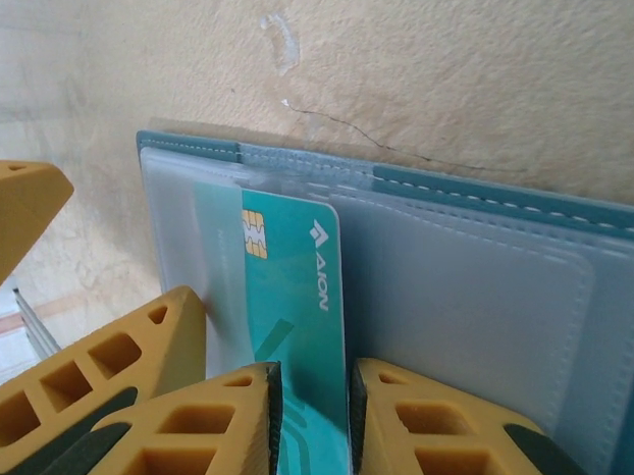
How far apart are the teal credit card at x=298, y=286 and the card holder at x=480, y=186 in real space, point to point, in cm?
Answer:
About 4.4cm
closer to camera: the card holder at x=480, y=186 or the teal credit card at x=298, y=286?
Answer:
The card holder
At what distance from the camera does the surface at x=25, y=453 appear, in cm?
Answer:
About 7.7cm
